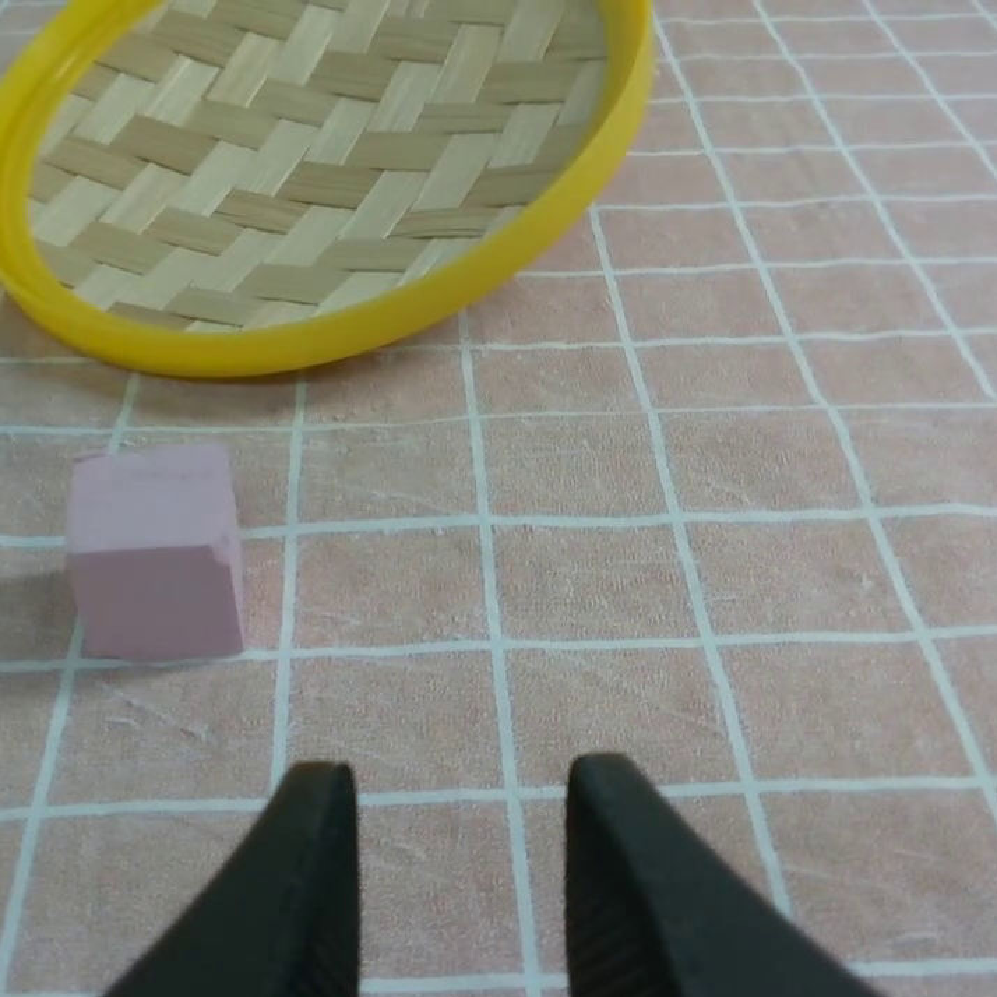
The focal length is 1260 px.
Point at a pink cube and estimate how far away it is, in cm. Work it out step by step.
Position in the image: (152, 504)
Endpoints: (147, 452), (162, 661)
Apparent size = sqrt((162 - 147)^2 + (661 - 452)^2) = 210 px
Actual size ≈ 4.7 cm
Depth = focal length * actual size / apparent size = 1260 * 4.7 / 210 = 28.2 cm
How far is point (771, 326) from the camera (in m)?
0.38
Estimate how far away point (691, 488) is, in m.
0.33
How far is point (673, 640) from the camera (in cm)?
28.7
